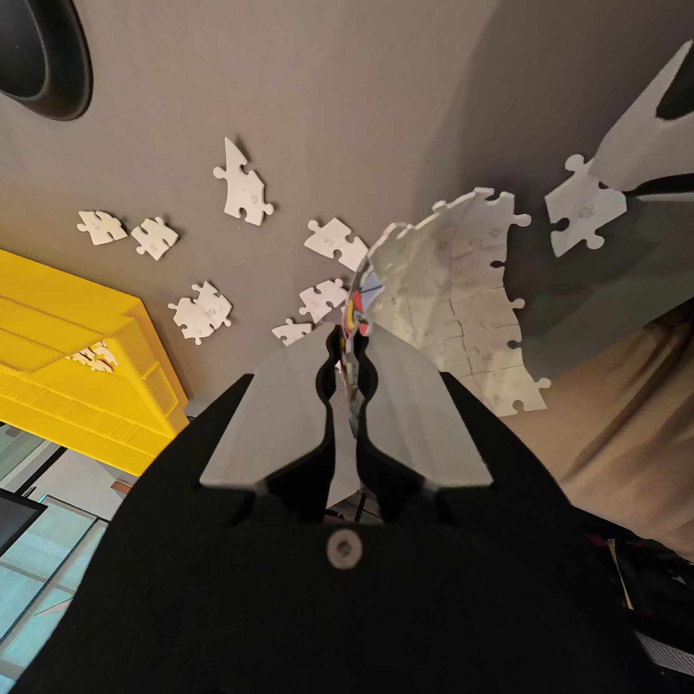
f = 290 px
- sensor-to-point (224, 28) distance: 5 inches.
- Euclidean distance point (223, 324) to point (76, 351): 4 inches.
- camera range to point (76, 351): 8 inches.
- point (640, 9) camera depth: 3 inches.
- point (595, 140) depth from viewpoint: 4 inches.
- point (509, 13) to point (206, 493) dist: 7 inches.
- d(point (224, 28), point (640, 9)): 6 inches.
